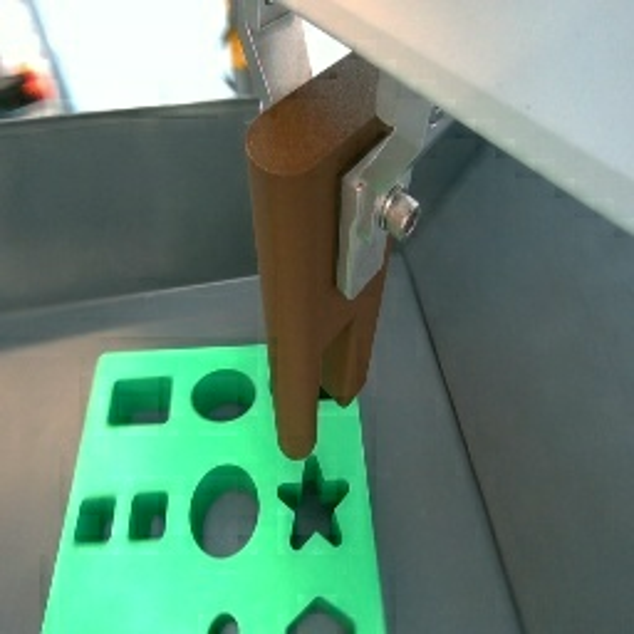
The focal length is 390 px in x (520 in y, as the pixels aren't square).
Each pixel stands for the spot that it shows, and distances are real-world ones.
Between the spot at pixel (541, 536) and the spot at pixel (422, 268), the distance is 24 cm.
The distance separating the spot at pixel (551, 456) and the spot at pixel (189, 122) is roughly 39 cm.
The spot at pixel (551, 456) lies at roughly 32 cm from the camera.
The distance from the spot at pixel (58, 234) to the spot at pixel (449, 558) is 44 cm.
The camera is separated from the spot at pixel (58, 234) by 39 cm.
Comparing how far the spot at pixel (112, 224) and the spot at pixel (422, 268) are from the camera, the farther is the spot at pixel (422, 268).
The distance between the lens and the spot at pixel (449, 558) is 33 cm.
In camera coordinates, the spot at pixel (541, 536) has a depth of 31 cm.
